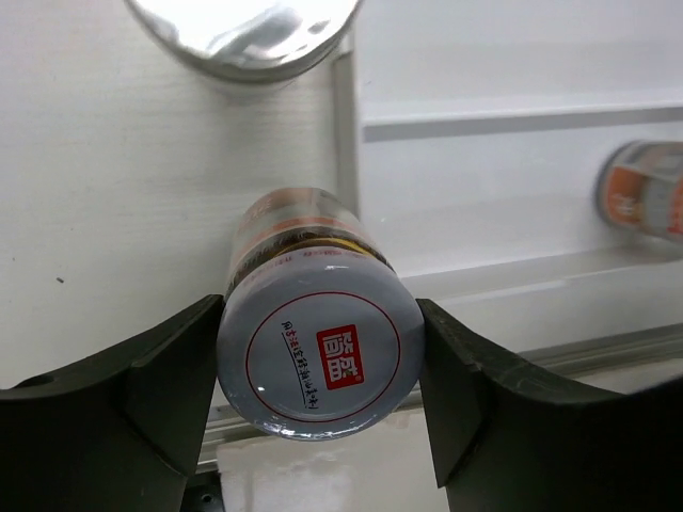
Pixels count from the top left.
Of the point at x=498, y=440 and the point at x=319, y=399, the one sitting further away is the point at x=319, y=399.
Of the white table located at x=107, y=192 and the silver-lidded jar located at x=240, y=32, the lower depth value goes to the silver-lidded jar.
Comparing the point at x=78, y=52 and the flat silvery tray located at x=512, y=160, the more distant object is the flat silvery tray located at x=512, y=160.
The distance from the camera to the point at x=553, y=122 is 27.0 cm.
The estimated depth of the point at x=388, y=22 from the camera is 22.8 cm.
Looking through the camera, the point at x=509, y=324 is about 31.8 cm away.
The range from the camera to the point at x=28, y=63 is 20.5 cm.
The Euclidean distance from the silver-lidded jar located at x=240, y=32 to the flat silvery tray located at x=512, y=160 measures 22.9 cm.
